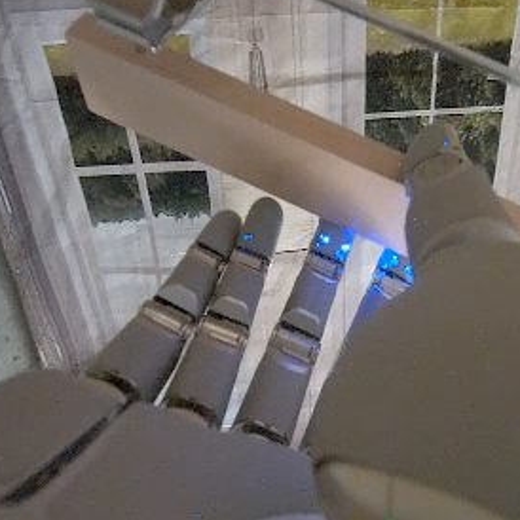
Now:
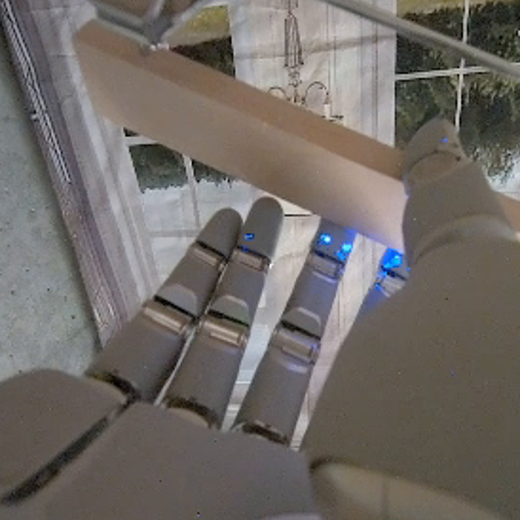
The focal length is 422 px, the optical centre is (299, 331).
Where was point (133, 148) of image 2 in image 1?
[84, 180]
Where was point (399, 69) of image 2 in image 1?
[369, 108]
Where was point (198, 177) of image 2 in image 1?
[156, 211]
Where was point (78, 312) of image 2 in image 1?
[22, 352]
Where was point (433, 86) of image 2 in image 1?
[403, 126]
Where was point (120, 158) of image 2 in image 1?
[69, 189]
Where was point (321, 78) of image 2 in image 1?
hidden
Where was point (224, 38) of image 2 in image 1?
hidden
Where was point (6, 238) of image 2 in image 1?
out of view
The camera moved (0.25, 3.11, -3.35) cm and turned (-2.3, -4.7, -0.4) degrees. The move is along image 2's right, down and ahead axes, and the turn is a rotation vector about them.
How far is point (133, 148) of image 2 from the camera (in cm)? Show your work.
Same point in image 1: (84, 180)
Lens distortion: small, but non-square pixels can throw off triangulation
Estimated depth ~ 57.8 cm
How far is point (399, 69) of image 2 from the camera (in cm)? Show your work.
Same point in image 1: (369, 108)
Lens distortion: small, but non-square pixels can throw off triangulation
Estimated depth ~ 49.0 cm
